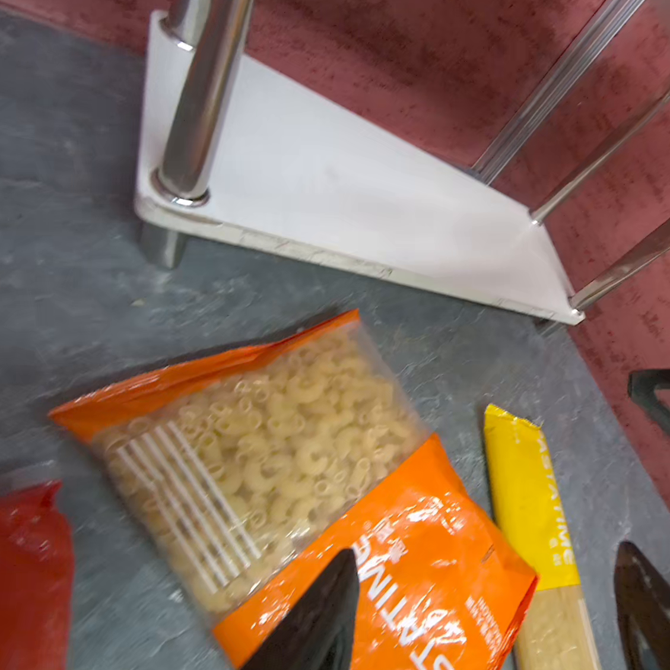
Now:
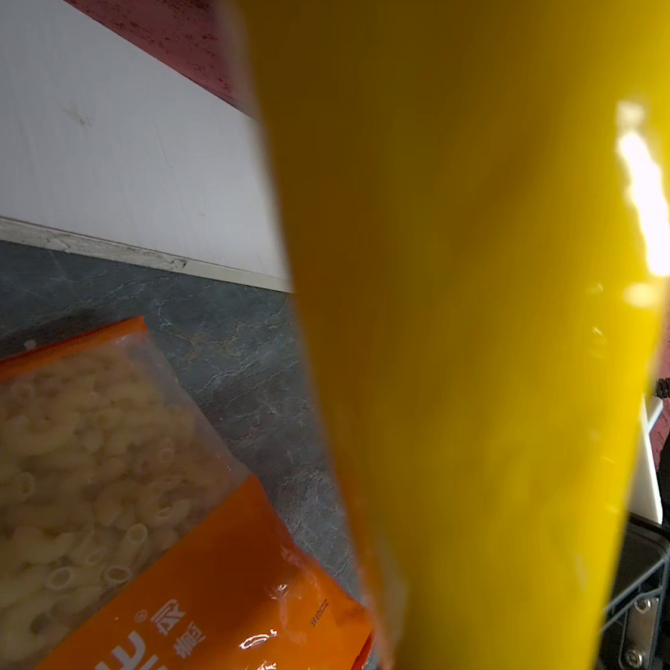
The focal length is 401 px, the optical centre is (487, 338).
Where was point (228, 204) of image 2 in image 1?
[415, 223]
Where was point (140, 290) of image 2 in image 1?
[360, 296]
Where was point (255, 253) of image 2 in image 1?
[440, 265]
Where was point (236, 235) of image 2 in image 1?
[421, 246]
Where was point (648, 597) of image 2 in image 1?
moved
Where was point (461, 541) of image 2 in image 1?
moved
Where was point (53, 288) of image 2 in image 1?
[312, 296]
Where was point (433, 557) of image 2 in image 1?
moved
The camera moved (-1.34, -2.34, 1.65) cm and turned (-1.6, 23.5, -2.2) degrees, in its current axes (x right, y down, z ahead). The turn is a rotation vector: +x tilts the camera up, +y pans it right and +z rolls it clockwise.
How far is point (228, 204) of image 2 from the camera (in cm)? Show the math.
In image 1: (415, 223)
Lens distortion: small, but non-square pixels can throw off triangulation
Estimated depth ~ 33.4 cm
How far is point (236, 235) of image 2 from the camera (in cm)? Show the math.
In image 1: (421, 246)
Lens distortion: small, but non-square pixels can throw off triangulation
Estimated depth ~ 32.3 cm
